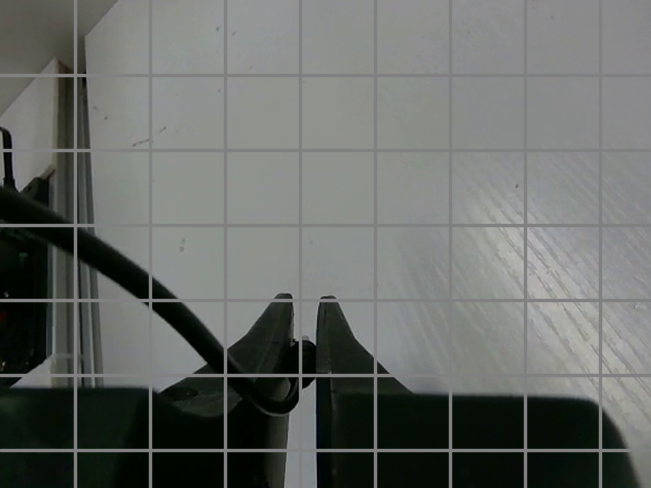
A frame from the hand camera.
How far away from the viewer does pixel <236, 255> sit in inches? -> 10.6
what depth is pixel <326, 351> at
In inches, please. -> 3.8
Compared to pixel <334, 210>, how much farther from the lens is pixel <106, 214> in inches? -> 5.0
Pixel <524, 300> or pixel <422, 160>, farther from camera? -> pixel <422, 160>
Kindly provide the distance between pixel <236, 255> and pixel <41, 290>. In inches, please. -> 7.8
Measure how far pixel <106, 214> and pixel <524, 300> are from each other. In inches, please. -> 12.4
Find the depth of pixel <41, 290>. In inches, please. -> 14.4
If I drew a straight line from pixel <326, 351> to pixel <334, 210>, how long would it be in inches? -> 5.9
